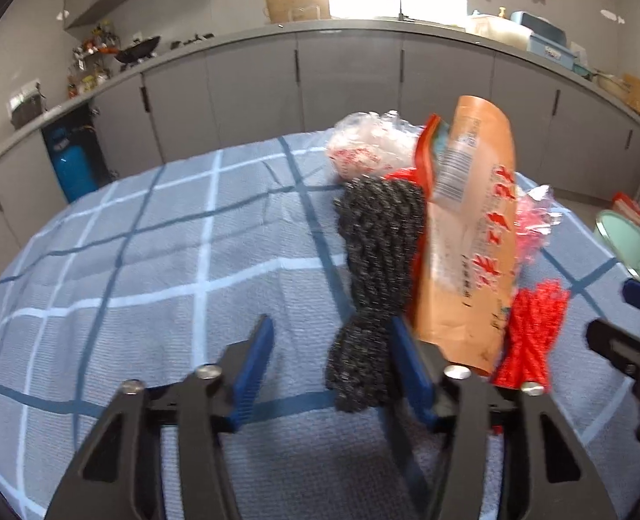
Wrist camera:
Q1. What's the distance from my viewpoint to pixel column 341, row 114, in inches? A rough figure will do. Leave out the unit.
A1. 41

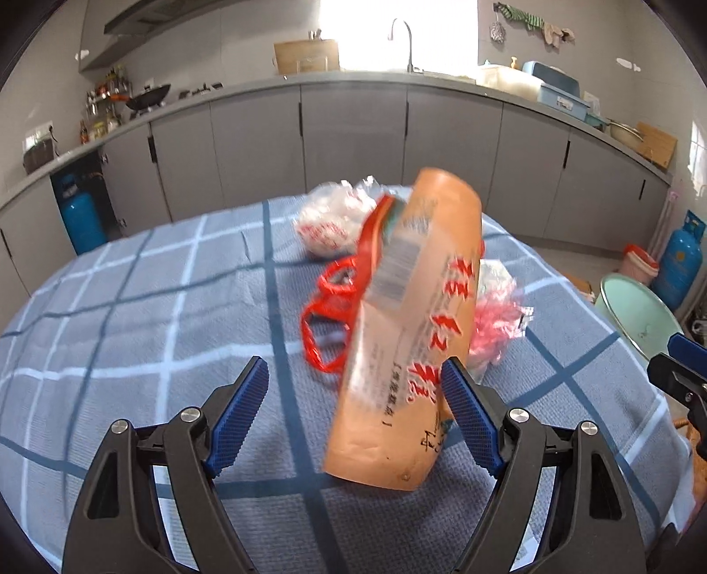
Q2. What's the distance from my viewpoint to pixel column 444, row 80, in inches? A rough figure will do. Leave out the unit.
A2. 31

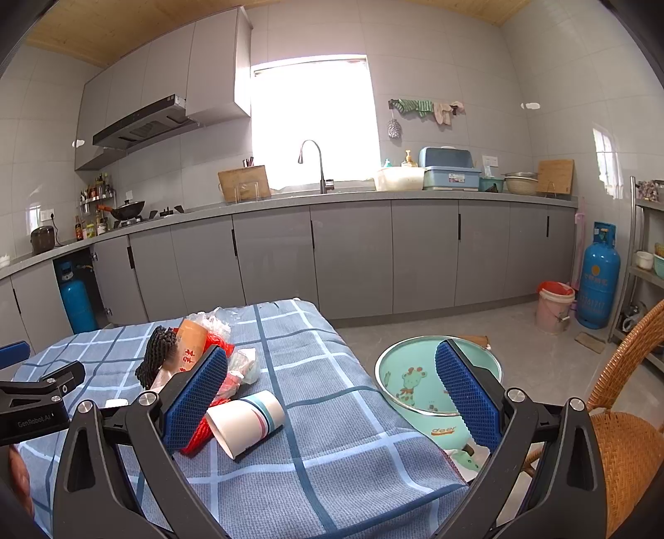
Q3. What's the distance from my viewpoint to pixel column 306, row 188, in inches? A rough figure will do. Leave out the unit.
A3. 70

